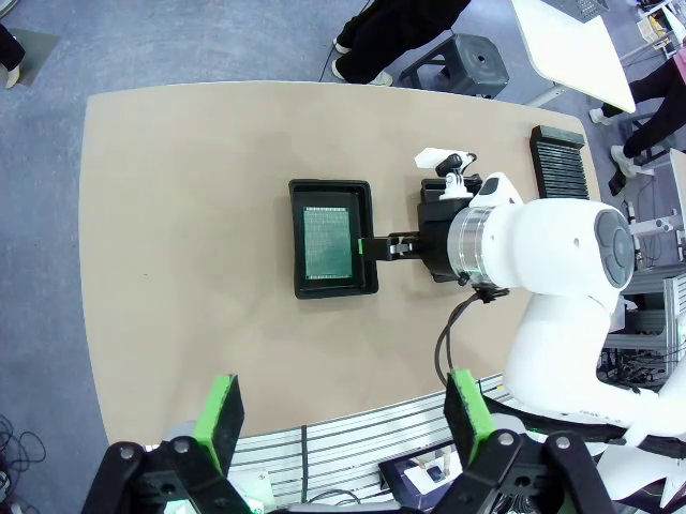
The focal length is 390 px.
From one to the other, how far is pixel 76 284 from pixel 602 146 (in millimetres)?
3218

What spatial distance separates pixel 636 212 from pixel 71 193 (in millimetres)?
3483

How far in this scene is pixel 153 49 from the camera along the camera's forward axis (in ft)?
4.460

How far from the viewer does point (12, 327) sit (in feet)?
3.602

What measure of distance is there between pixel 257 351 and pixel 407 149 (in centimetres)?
45.6

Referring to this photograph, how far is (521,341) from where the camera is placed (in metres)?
0.350

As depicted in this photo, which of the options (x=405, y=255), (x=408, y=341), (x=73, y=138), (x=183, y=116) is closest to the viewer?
(x=405, y=255)

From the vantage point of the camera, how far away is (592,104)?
2.298 metres

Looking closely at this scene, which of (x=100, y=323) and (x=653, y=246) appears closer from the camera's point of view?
(x=100, y=323)

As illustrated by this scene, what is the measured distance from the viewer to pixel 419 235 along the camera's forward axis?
0.457 metres

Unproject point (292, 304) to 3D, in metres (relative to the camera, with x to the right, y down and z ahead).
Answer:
(-0.082, 0.068, 0.616)

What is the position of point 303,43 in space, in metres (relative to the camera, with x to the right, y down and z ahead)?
(-0.182, -1.014, 1.587)

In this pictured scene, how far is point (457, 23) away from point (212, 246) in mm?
2110

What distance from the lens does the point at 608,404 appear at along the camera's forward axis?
32.0cm

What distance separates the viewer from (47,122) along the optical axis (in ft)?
3.911

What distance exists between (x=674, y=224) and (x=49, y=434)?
8.865 ft

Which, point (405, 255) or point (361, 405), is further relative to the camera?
point (361, 405)

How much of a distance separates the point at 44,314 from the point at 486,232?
5.023ft

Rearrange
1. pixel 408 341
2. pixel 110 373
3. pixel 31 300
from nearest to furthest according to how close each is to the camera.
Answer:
pixel 110 373
pixel 408 341
pixel 31 300

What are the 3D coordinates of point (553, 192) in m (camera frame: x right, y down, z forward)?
(0.492, -0.164, 0.803)

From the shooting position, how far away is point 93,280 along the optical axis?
20.33 inches

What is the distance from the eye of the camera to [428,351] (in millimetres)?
685

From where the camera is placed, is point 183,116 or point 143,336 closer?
point 143,336
